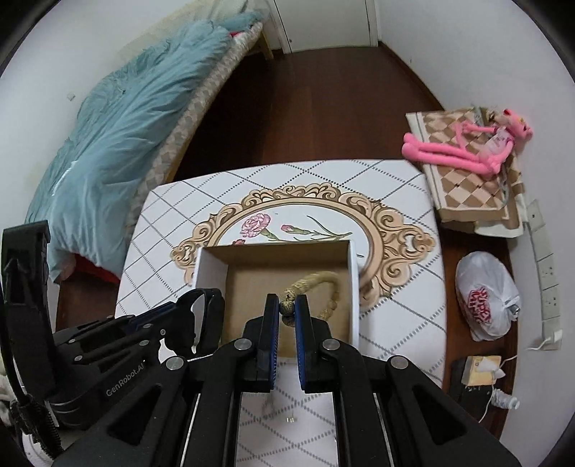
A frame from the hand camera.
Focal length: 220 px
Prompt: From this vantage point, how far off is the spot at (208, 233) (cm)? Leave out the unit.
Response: 35.6

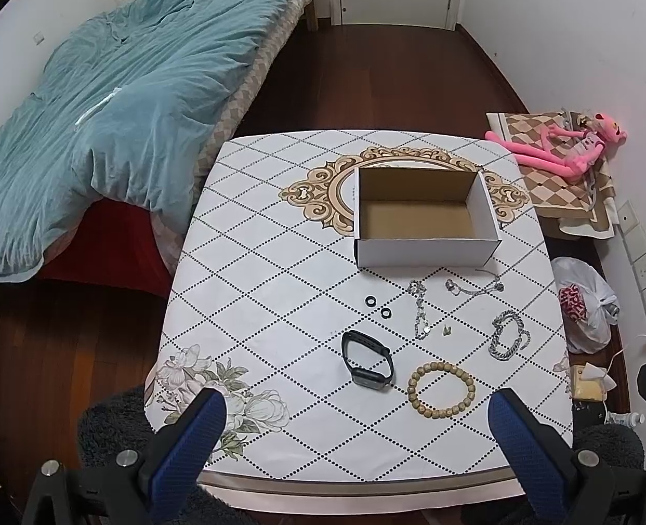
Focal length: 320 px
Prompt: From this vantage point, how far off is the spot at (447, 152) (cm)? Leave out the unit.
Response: 52.8

